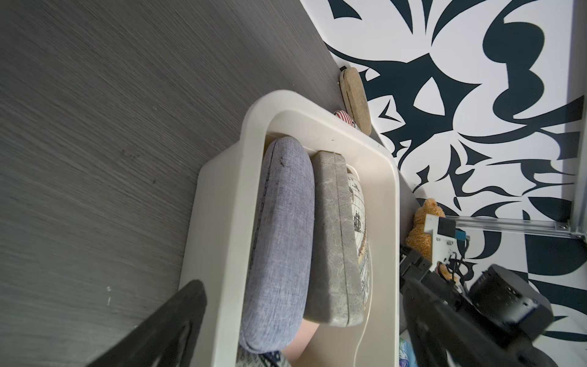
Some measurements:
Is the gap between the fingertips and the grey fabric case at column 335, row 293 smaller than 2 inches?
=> No.
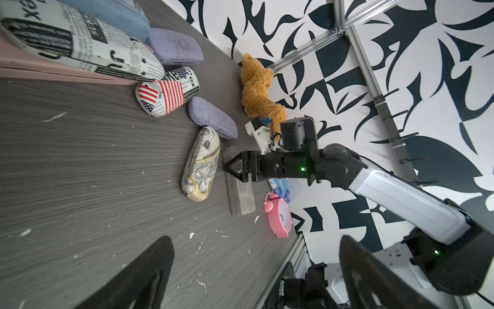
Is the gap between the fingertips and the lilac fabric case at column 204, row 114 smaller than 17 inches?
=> Yes.
